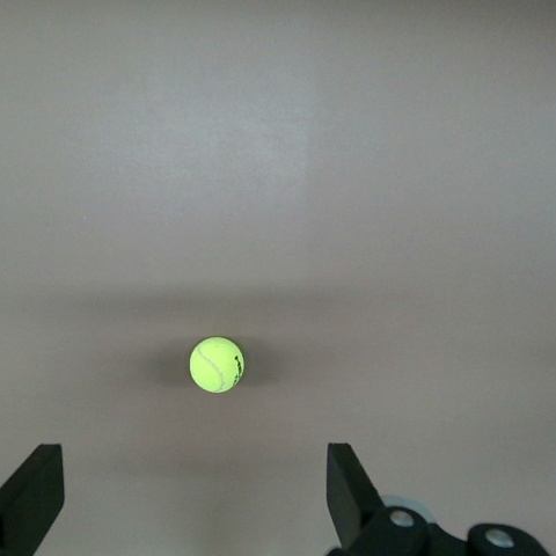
estimated depth of the tennis ball = 51.2 centimeters
sideways move to the tennis ball = 0.1 centimeters right
